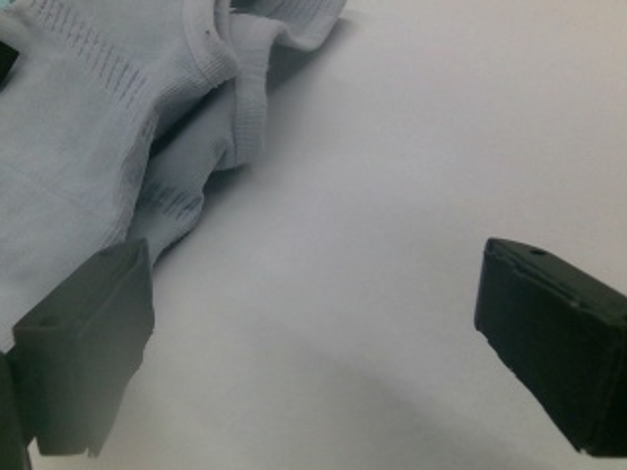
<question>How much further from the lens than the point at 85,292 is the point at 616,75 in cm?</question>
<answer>17.6 cm.</answer>
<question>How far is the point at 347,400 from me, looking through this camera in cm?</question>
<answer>13.7 cm.</answer>
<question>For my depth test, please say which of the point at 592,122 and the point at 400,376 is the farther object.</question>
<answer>The point at 592,122.</answer>
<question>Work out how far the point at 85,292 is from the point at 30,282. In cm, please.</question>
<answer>9.7 cm.</answer>
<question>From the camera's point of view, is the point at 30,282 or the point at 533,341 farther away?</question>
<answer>The point at 30,282.</answer>
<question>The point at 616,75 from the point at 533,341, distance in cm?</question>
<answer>22.7 cm.</answer>
